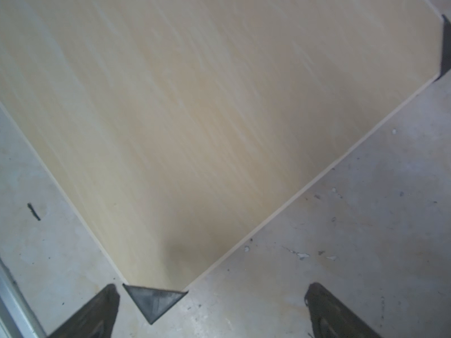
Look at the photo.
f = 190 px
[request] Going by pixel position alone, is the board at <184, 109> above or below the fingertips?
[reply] The board at <184, 109> appears above the fingertips in the 2D image.
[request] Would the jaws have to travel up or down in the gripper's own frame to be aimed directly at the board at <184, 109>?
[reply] For pointing at the board at <184, 109>, the required vertical shift in the gripper frame is up.
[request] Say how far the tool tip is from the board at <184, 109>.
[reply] From the end effector fingertips to the board at <184, 109> it is 4.5 inches.
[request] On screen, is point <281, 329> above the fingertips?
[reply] No.
